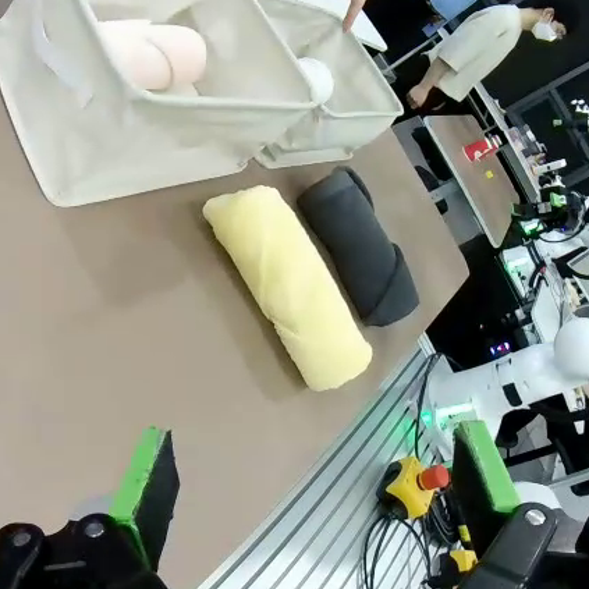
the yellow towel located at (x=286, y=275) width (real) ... 7.8 cm.
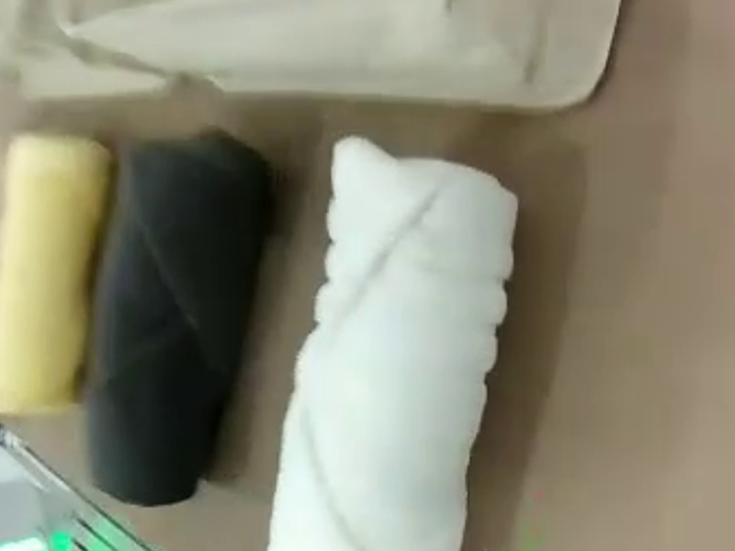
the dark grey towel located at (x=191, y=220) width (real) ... 8.7 cm.
